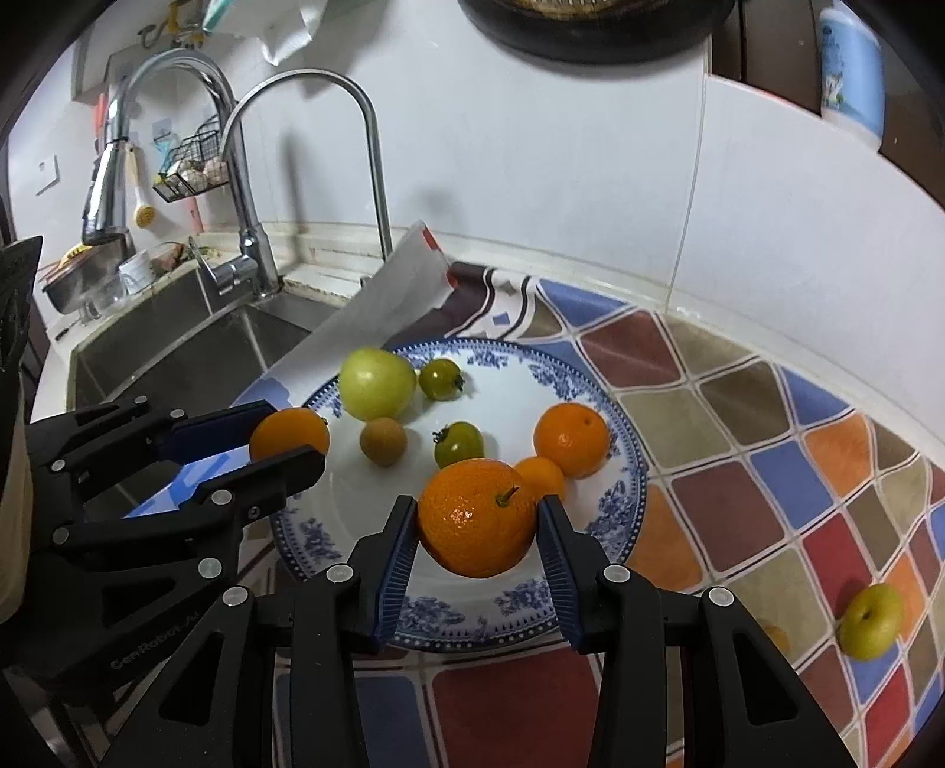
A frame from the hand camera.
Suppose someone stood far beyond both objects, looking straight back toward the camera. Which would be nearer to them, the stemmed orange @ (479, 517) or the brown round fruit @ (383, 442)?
the brown round fruit

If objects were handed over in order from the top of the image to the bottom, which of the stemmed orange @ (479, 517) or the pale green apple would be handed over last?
the stemmed orange

